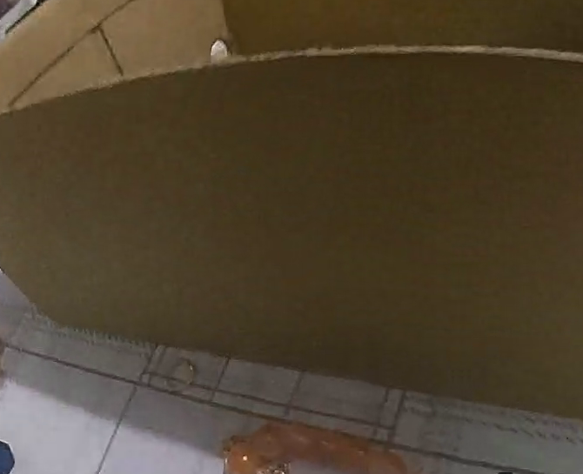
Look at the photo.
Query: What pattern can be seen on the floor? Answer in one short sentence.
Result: The pale floor is marked with dark lines that form a grid-like pattern.
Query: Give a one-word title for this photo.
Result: Cardboard
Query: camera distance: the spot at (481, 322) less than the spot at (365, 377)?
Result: yes
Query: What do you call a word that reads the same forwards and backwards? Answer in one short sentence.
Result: It is called a palindrome.
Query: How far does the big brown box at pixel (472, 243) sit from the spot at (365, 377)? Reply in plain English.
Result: Close to 7 centimetres.
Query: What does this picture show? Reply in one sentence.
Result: A large brown cardboard panel, apparently the side of an open box, fills most of the view above a pale tiled floor, with a shiny orange object at the bottom edge.
